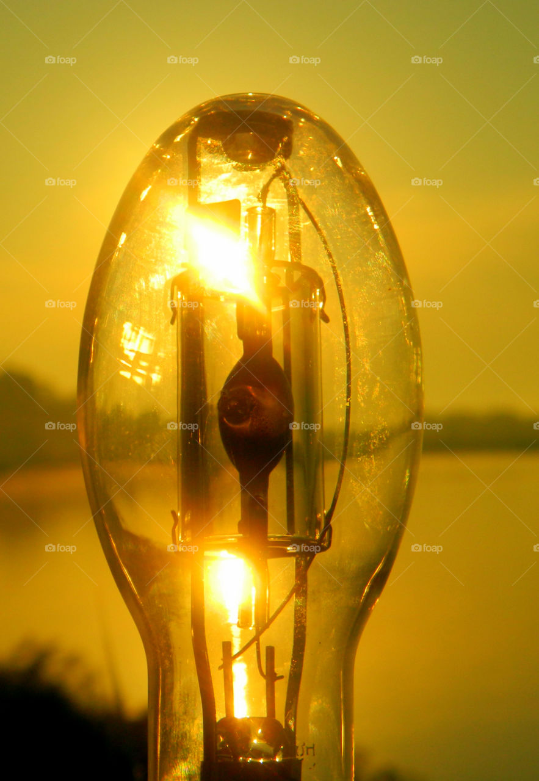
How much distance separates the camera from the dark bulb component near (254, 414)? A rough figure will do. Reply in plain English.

That's 17 cm.

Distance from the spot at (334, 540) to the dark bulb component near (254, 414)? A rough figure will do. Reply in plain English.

roughly 3 cm

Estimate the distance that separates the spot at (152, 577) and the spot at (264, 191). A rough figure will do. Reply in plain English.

My estimate is 7 cm.

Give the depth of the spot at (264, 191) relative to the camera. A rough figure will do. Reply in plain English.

I'd estimate 19 cm.

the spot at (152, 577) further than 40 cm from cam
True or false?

false

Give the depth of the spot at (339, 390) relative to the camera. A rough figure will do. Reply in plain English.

Around 18 cm.

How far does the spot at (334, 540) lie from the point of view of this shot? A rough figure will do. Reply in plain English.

Around 18 cm.

